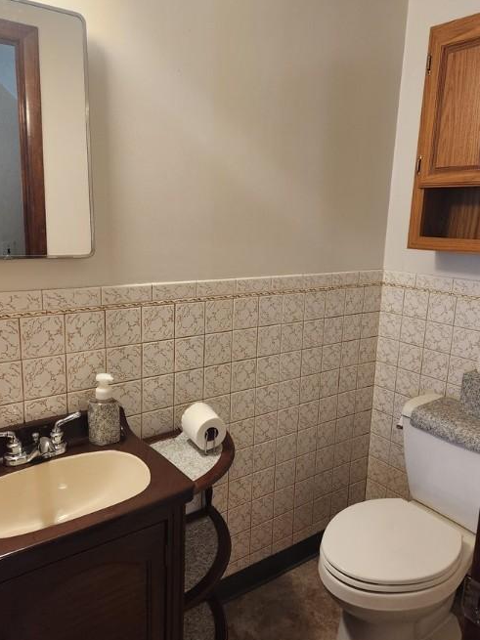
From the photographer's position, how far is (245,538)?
1.81 metres

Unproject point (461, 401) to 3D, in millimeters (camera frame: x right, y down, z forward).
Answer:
(794, 290, 1686)

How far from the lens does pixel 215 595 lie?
1.66 meters

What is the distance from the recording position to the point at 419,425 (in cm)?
165

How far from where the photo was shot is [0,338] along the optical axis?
117 cm

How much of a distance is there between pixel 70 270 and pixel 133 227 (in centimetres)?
22

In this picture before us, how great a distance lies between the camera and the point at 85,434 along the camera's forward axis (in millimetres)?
1299

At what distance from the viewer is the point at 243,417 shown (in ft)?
5.54

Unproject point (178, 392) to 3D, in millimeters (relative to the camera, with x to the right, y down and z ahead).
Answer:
(-196, 230, 1509)

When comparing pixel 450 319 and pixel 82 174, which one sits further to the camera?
pixel 450 319

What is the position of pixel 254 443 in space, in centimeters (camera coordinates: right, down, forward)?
(5, 45, 174)

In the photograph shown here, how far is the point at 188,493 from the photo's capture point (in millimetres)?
1085

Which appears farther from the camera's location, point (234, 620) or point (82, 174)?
point (234, 620)

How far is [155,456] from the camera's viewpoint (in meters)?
1.22

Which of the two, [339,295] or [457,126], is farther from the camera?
[339,295]

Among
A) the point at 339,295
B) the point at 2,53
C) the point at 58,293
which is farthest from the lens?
the point at 339,295

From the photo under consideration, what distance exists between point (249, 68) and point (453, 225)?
96 centimetres

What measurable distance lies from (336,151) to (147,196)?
0.79m

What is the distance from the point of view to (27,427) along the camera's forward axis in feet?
3.97

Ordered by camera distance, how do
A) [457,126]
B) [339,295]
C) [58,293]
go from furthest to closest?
[339,295], [457,126], [58,293]

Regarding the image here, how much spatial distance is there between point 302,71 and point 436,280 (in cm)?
92

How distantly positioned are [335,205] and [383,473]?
1195 mm

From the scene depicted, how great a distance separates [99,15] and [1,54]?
282mm
